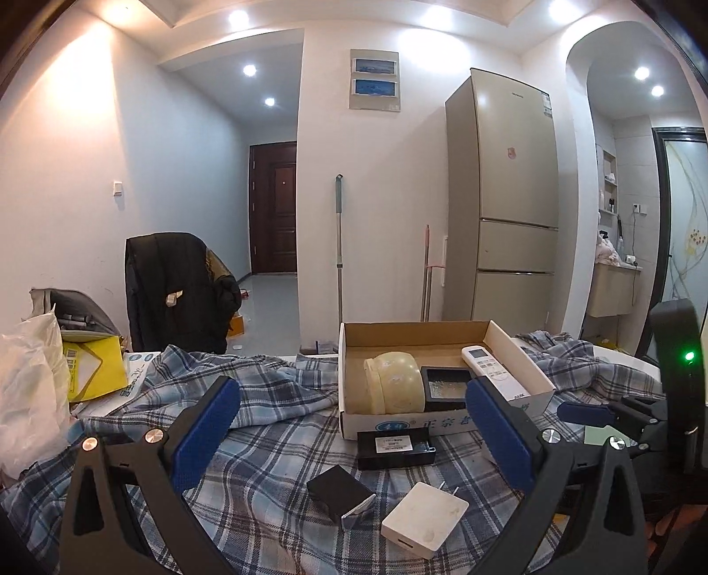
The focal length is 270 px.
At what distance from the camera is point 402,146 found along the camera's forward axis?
4.822ft

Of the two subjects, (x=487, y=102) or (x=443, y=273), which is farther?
(x=443, y=273)

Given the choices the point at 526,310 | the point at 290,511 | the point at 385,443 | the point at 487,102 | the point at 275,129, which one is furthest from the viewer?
the point at 275,129

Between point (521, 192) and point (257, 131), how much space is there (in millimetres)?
4090

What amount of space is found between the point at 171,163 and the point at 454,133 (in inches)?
90.56

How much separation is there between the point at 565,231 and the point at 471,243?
76.7 centimetres

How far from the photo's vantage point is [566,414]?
0.168m

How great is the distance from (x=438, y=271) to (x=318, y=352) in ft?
3.128

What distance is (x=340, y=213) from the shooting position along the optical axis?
5.102 feet

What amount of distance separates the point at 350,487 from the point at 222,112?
3.885m

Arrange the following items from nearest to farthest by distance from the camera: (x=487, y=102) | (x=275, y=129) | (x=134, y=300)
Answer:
(x=487, y=102) → (x=134, y=300) → (x=275, y=129)

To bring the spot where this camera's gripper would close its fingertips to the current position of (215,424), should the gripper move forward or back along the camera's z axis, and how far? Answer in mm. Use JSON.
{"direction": "back", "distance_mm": 50}

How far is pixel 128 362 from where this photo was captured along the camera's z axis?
29.2cm

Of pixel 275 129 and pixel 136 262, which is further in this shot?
pixel 275 129

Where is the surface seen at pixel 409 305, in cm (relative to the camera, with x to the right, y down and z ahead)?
(35.8, 4.3, 174.4)

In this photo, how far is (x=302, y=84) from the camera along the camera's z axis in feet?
4.340

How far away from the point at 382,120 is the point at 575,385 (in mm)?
1684

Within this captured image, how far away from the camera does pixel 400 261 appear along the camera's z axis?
1.665 metres

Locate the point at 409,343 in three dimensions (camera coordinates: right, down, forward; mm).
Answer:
(84, 67, 401)

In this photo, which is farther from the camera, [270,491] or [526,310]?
[526,310]

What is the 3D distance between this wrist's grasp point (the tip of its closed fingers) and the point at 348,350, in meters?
0.264

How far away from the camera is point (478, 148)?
3.449 feet

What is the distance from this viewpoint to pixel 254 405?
0.843 ft

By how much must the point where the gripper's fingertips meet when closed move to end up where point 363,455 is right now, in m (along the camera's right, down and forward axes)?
(0.008, 0.096, 0.070)

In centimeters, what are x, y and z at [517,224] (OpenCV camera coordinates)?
(80.9, -36.5, 113.6)

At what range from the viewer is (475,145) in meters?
1.076

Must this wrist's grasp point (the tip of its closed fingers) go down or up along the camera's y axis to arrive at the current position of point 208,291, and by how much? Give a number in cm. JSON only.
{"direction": "up", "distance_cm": 7.2}
